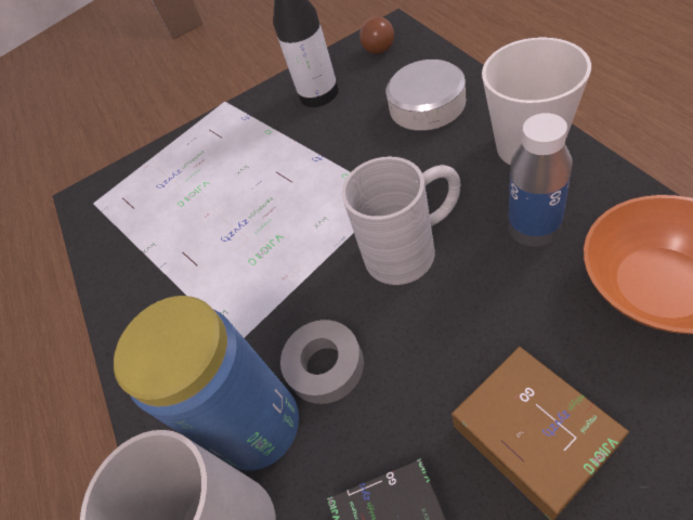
Quick one: depth of the bottle at x=539, y=181?
[1] 39 cm [2] 127 cm [3] 86 cm [4] 58 cm
1
I want to know how far the box at x=538, y=431 is from the camera.
[1] 56 cm [2] 13 cm [3] 34 cm [4] 21 cm
3
Depth ordering question: the cup at x=531, y=81 in front of the spot at pixel x=560, y=447 relative to the camera?
[1] Yes [2] No
2
When you look at this photo, can you tell me which of the two, the spot at pixel x=305, y=256 or the spot at pixel x=326, y=5, is positioned farther away from the camera that took it?
[1] the spot at pixel x=326, y=5 [2] the spot at pixel x=305, y=256
1
Can you tell how far the spot at pixel x=257, y=35 is from the camera?
[1] 216 cm [2] 122 cm
1
How much distance lies between the cup at x=531, y=81 and the spot at pixel x=618, y=428, point to point?
[1] 17 cm [2] 62 cm [3] 33 cm
3
